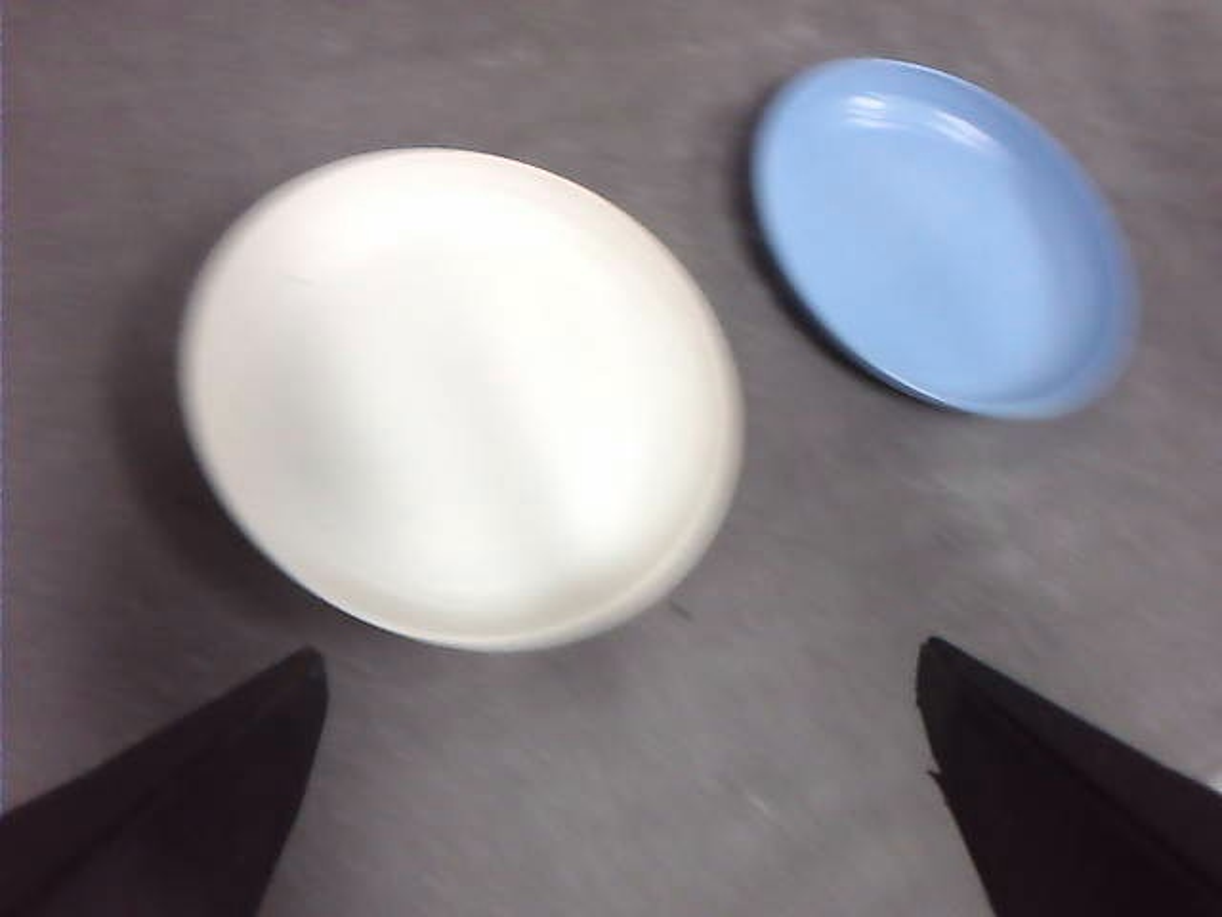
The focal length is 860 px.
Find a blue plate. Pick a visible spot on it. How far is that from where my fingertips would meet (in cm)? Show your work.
Where the fingertips would meet: pixel (632, 668), depth ≈ 12.3 cm
Blue plate: pixel (940, 234), depth ≈ 45.2 cm
Ahead = object depth - fingertip depth = 45.2 - 12.3 = 32.9 cm
Right of the fingertips ≈ 16.2 cm
Down from the fingertips ≈ -14.7 cm
Straight-line distance = √(ahead² + right² + down²) = √(32.9² + 16.2² + (-14.7)²) = 39.5 cm
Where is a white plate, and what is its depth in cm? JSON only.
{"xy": [461, 386], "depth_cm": 35.0}
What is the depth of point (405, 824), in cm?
29.2
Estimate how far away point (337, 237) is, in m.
0.343
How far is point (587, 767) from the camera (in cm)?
31.4
